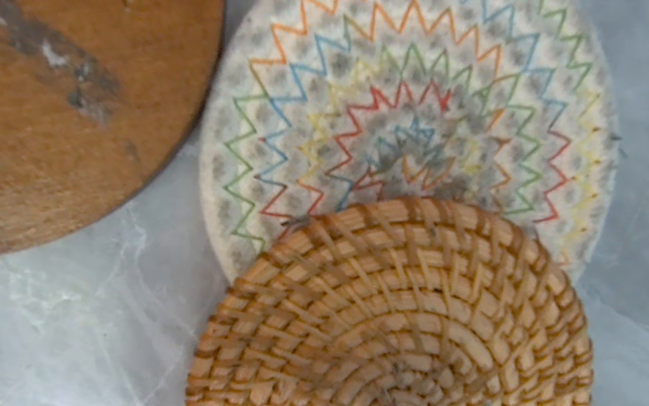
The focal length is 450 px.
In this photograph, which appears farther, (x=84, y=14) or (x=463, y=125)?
(x=463, y=125)

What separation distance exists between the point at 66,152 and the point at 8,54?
0.064 ft

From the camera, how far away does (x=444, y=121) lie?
112 mm

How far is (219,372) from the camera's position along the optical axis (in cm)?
10.3

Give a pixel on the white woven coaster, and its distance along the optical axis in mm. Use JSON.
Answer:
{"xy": [409, 78], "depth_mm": 110}

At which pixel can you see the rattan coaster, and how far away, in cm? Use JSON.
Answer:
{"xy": [387, 392], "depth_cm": 11.1}

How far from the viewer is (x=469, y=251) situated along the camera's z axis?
0.348ft

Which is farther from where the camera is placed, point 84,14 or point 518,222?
point 518,222

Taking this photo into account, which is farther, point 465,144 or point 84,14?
point 465,144

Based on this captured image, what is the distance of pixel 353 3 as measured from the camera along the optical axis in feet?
0.351

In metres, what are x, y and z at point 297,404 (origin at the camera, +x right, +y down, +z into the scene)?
(-0.007, 0.047, 0.108)

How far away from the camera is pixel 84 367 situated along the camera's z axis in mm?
109

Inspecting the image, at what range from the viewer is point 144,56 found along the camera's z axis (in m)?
0.095

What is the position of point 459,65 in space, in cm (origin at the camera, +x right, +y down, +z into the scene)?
(3.2, -3.0, 11.2)

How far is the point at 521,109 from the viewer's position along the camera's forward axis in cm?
11.5

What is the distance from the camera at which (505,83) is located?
114mm

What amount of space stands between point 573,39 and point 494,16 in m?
0.021

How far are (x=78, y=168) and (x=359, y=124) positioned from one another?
62 millimetres

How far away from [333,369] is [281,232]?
0.111ft
